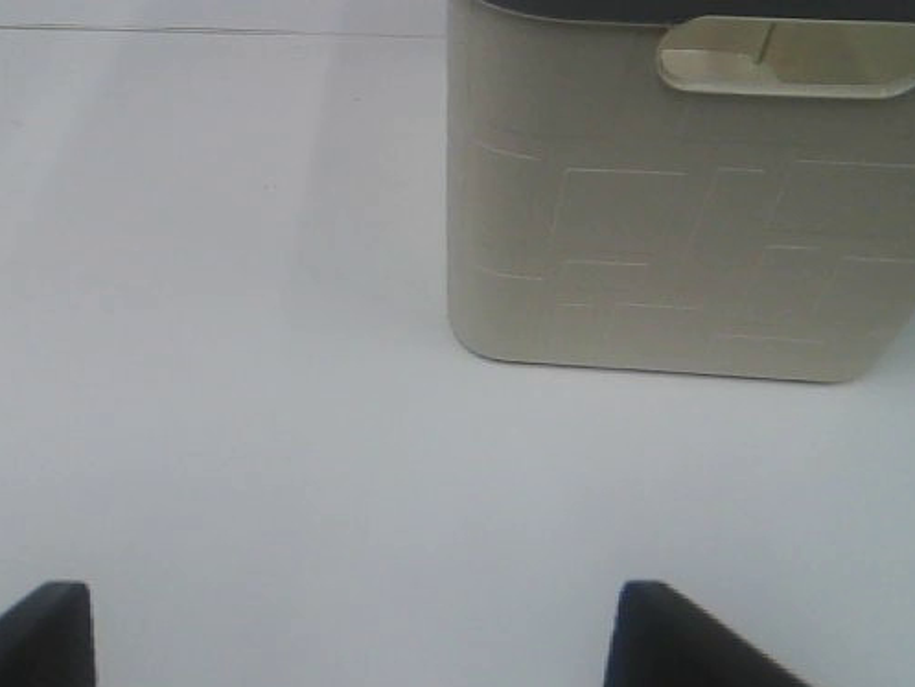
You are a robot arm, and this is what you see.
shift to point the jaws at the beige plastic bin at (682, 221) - 14.6 centimetres right, then 0.7 centimetres up
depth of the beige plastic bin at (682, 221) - 39.0 centimetres
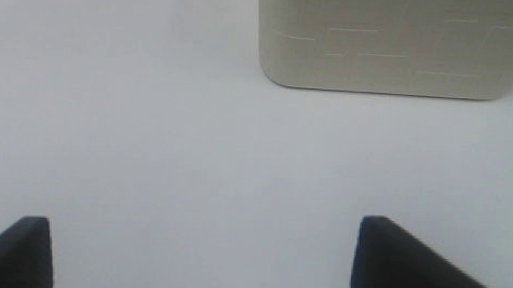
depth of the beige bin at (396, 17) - 40.0 centimetres
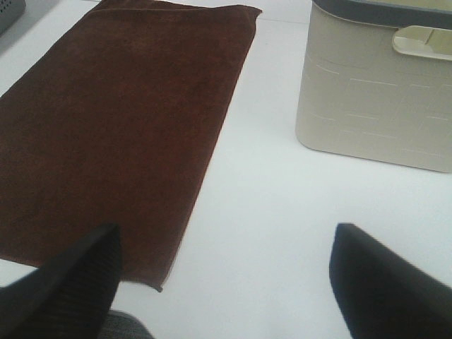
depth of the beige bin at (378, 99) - 38.4 centimetres
